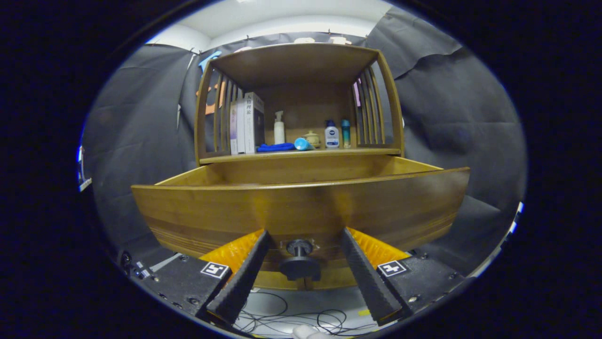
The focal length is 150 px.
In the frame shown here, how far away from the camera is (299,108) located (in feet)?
2.139

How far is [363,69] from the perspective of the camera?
42.4 cm

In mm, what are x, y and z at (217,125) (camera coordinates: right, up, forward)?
(-289, 192, 423)

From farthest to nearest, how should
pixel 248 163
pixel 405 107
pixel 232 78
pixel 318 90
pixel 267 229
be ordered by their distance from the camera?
1. pixel 405 107
2. pixel 318 90
3. pixel 232 78
4. pixel 248 163
5. pixel 267 229

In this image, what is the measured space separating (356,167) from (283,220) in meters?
0.326

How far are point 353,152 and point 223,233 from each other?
314mm

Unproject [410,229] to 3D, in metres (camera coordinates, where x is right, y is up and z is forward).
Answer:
(0.135, -0.078, 0.151)

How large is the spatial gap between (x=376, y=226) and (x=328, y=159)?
0.911 feet

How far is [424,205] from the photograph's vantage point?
14.4 cm

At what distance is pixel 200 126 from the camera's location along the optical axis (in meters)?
0.333

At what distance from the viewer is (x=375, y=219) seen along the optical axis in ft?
0.468

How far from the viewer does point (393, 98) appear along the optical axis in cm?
31.6

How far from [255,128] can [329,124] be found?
32.0 centimetres

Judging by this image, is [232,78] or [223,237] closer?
[223,237]

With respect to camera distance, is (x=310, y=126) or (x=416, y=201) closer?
(x=416, y=201)

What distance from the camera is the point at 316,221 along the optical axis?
0.139 m

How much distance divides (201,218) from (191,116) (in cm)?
120.5

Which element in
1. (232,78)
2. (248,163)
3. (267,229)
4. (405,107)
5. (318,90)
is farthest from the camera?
(405,107)

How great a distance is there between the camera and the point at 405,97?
0.729 m

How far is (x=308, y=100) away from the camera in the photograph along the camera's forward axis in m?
0.643

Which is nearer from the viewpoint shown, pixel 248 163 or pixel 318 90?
pixel 248 163

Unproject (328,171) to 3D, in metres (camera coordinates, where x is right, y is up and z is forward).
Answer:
(0.063, 0.014, 0.407)

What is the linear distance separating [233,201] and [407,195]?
176mm
